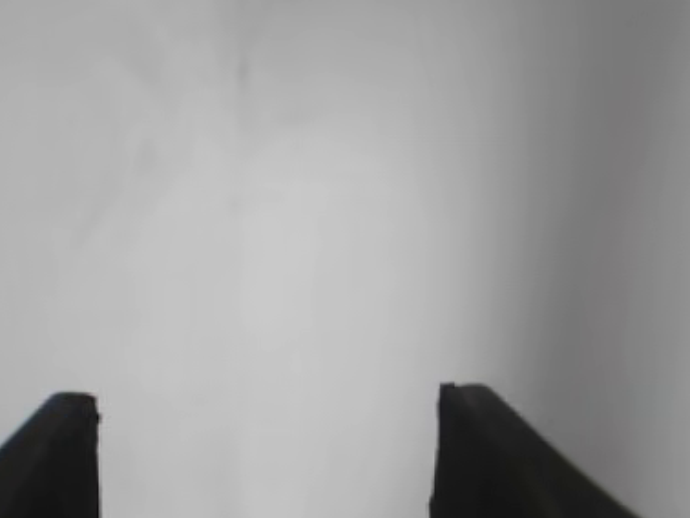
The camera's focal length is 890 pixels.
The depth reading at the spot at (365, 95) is 26.0 cm.
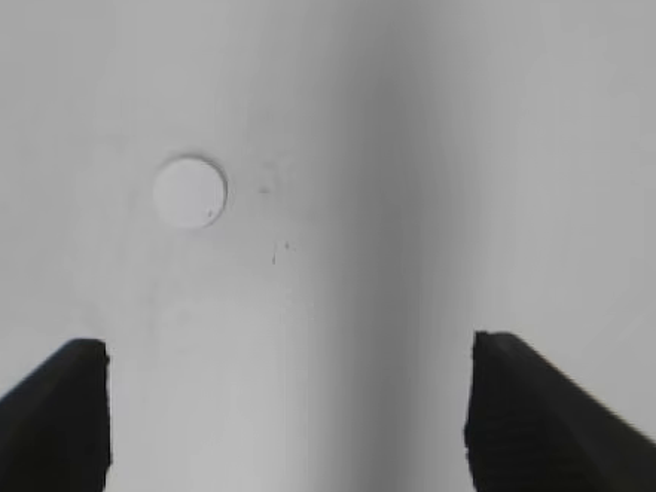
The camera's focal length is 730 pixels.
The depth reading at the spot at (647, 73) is 39.5 cm.
